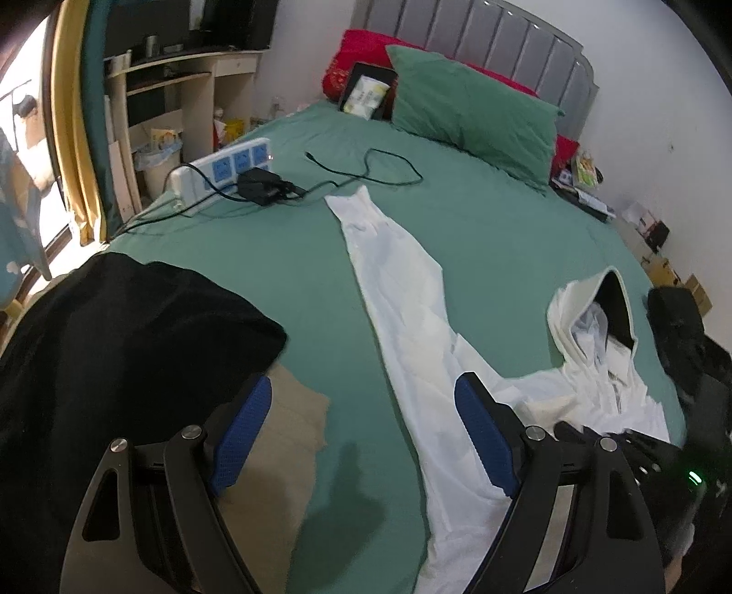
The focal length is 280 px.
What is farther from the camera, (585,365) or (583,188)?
(583,188)

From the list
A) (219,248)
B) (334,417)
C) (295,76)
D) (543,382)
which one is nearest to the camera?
(334,417)

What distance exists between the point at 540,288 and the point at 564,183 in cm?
89.3

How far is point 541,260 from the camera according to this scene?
0.47 meters

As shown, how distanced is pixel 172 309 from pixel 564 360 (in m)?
0.42

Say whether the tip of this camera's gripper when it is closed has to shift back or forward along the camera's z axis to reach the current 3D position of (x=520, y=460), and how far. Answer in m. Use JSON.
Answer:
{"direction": "back", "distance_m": 0.072}

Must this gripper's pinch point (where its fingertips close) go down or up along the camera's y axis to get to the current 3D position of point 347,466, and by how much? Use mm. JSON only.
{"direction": "down", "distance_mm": 93}

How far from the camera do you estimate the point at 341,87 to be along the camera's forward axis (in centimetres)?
87.7

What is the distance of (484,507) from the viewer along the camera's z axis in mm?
166

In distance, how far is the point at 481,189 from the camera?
2.040ft

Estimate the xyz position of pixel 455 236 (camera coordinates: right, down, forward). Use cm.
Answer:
(14.8, -9.9, 43.2)

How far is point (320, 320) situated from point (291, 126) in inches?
25.01

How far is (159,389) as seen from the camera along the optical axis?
10.8 cm

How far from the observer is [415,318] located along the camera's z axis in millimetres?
283

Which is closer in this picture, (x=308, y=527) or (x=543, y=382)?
(x=308, y=527)

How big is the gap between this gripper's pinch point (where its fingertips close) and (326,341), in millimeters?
131

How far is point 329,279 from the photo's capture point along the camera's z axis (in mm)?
310

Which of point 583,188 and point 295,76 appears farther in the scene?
point 295,76

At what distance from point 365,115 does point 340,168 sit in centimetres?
55.2

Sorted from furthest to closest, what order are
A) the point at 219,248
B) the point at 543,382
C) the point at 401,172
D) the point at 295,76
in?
the point at 295,76 > the point at 401,172 > the point at 219,248 > the point at 543,382

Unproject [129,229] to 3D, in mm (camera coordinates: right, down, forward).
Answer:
(-326, -96, 283)

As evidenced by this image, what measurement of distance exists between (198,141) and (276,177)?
1192 millimetres

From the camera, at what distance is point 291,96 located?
1.28 m

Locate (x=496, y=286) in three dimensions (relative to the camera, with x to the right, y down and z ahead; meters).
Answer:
(0.188, -0.017, 0.370)

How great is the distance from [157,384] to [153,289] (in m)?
0.07

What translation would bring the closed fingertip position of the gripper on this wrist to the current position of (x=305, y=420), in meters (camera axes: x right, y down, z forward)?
(-0.038, 0.045, 0.039)

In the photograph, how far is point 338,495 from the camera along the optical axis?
0.17 m
